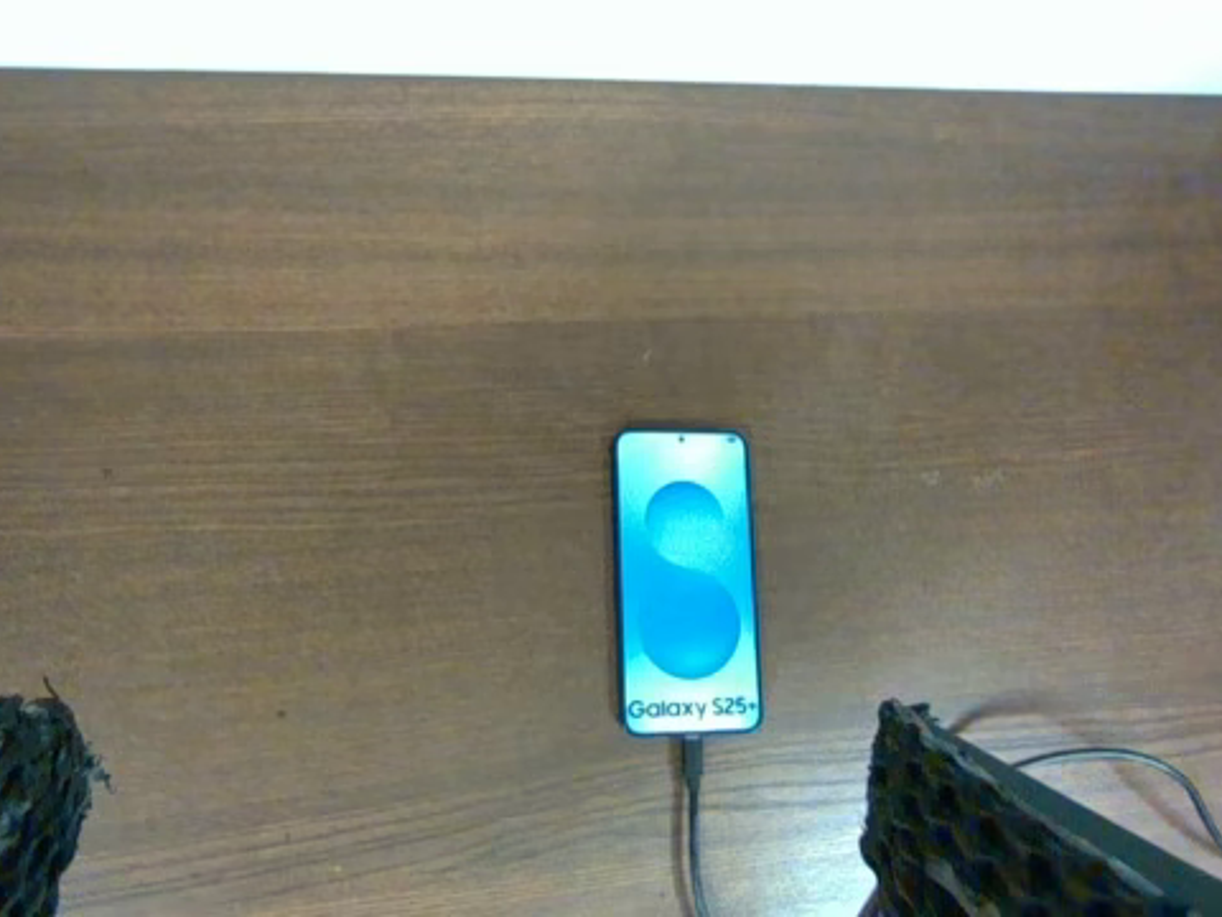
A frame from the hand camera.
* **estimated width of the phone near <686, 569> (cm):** 7.5
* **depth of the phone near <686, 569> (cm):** 43.5
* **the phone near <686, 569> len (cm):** 15.7
